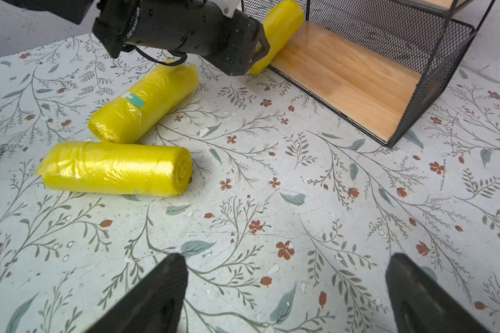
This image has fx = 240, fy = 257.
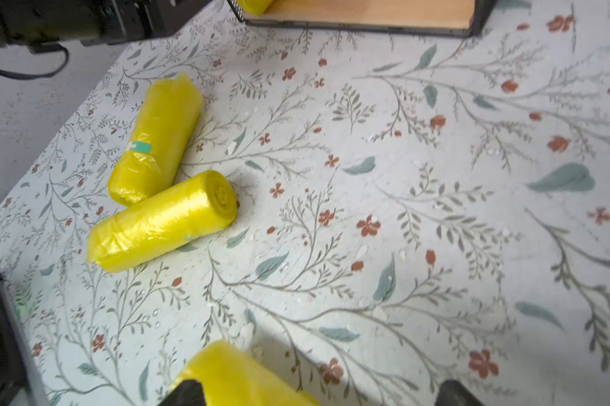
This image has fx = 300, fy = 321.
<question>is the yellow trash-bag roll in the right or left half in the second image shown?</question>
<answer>left</answer>
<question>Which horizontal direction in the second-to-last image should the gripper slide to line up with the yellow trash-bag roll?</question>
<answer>left</answer>
